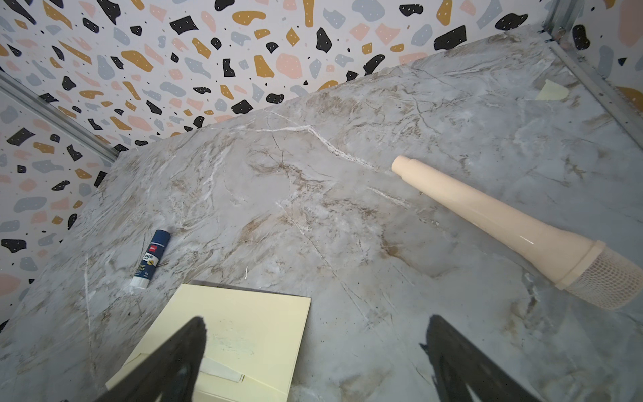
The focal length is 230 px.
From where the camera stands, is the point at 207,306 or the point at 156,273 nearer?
the point at 207,306

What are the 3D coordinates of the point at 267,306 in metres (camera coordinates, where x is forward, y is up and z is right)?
(0.302, -0.135, -0.065)

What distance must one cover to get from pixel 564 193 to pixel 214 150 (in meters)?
0.618

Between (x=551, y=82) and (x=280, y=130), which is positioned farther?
(x=280, y=130)

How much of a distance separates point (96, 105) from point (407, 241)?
2.835 ft

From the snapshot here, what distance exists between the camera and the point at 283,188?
407 mm

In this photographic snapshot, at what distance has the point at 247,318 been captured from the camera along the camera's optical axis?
29.5 cm

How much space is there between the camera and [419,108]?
0.388m

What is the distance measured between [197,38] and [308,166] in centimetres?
37.1

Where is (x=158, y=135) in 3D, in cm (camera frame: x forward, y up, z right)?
(71.2, 18.5, -49.6)

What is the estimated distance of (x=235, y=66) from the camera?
52.8 centimetres

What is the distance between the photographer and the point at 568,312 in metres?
0.202

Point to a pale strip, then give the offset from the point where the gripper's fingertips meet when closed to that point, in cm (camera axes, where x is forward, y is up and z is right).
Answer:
(222, 372), offset (15.9, -13.2, -10.4)

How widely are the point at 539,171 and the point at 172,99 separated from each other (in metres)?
0.769

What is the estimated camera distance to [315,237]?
0.334 meters

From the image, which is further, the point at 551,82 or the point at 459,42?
the point at 459,42

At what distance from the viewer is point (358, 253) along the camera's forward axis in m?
0.298

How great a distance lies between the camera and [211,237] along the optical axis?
409 millimetres
